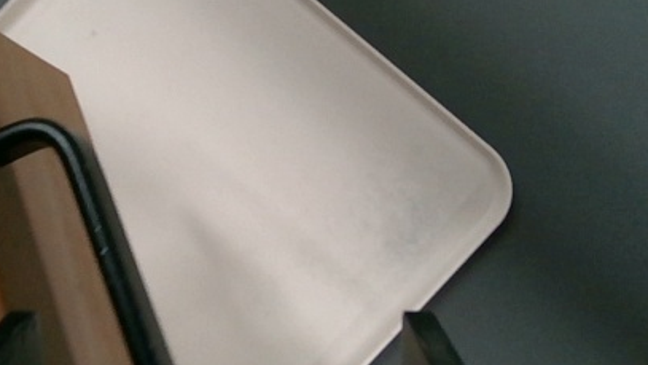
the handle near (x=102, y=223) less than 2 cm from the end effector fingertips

No.

